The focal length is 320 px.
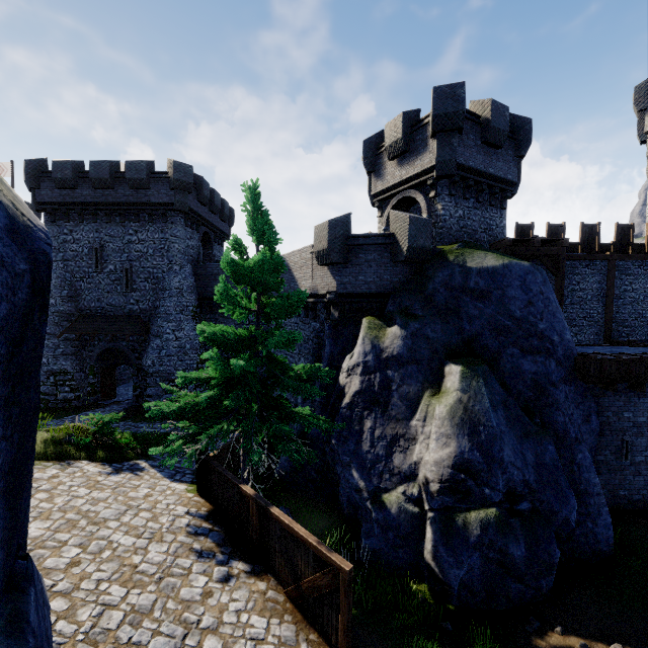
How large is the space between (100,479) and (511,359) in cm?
1416

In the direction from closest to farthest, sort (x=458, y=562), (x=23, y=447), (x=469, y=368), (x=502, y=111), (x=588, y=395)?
(x=23, y=447) < (x=458, y=562) < (x=469, y=368) < (x=588, y=395) < (x=502, y=111)

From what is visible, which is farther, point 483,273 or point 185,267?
point 185,267

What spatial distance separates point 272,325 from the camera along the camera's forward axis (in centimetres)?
2312

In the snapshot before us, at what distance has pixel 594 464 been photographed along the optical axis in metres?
12.3

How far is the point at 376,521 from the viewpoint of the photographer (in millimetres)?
10047

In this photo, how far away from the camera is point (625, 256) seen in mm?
18594

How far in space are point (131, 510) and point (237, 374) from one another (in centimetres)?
446

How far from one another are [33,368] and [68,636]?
244 inches

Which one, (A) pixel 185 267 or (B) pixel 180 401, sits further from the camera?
(A) pixel 185 267

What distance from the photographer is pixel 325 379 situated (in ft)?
34.9

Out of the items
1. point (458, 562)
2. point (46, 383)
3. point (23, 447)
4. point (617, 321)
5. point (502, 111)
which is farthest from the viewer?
point (46, 383)

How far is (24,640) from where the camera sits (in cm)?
246

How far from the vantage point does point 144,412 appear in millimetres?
21906

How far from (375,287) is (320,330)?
4115 mm

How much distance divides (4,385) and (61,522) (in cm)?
870

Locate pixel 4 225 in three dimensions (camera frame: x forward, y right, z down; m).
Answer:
(1.73, -1.70, -0.53)

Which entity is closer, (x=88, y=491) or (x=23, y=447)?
(x=23, y=447)

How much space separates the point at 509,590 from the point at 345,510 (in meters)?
5.04

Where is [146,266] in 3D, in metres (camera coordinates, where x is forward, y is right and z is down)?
(23.23, -12.74, -4.10)

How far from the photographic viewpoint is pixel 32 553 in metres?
6.80

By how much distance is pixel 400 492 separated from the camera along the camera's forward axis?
400 inches

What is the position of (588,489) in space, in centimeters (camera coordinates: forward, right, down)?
(1054, 861, 538)
